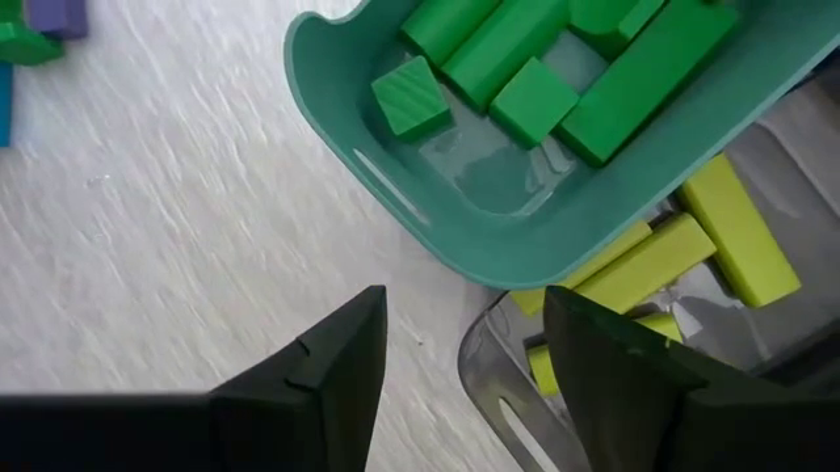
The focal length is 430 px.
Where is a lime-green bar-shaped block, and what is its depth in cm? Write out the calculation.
Position in the image: (763, 279)
Edges: (717, 246), (762, 219)
Size in the image = sqrt((762 - 717)^2 + (246 - 219)^2) = 52 px
True size ≈ 2.4 cm
Depth = focal length * true size / size in the image = 430 * 2.4 / 52 = 19.8 cm
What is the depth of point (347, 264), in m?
0.257
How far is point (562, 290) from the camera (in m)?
0.102
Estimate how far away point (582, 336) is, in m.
0.083
